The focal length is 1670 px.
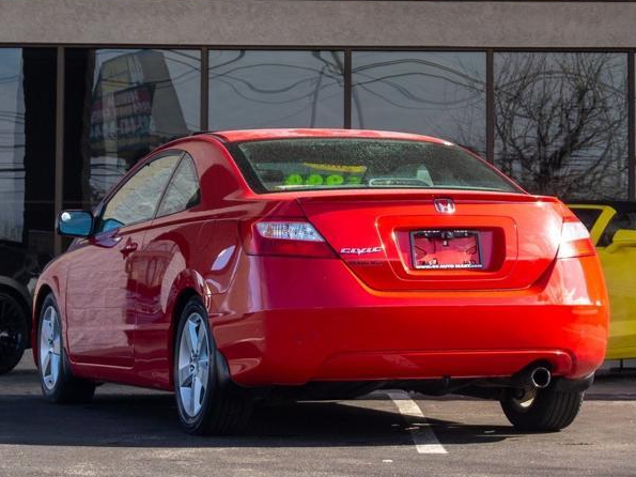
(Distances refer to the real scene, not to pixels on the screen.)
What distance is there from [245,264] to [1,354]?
6151 millimetres

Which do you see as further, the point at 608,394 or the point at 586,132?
the point at 586,132

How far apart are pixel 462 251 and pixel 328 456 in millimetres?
1126

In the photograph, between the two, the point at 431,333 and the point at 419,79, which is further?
the point at 419,79

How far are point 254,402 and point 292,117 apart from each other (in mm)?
10698

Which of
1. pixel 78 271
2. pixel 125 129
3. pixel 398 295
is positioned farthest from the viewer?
pixel 125 129

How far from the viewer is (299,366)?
7.51 metres

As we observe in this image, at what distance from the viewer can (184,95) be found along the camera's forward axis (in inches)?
725

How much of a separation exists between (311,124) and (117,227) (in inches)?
357

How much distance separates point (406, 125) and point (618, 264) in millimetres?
6243

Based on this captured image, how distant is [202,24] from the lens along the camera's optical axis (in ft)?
60.4

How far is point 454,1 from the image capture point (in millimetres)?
18522

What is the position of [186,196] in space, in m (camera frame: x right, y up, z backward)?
(-0.68, 0.22, -8.60)

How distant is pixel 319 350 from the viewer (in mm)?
7479

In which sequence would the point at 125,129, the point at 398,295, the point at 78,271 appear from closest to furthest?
the point at 398,295 < the point at 78,271 < the point at 125,129

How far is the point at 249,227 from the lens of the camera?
765 centimetres

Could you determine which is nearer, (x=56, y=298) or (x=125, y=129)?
(x=56, y=298)

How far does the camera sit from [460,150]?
8.80 metres

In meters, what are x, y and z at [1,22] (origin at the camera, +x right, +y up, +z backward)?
(-3.46, 2.35, -18.25)

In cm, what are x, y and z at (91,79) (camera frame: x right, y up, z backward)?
(-250, 175, -1839)

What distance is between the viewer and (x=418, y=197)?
25.2 feet

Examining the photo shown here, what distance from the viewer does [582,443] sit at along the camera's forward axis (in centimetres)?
809

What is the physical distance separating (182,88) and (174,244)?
33.3 ft
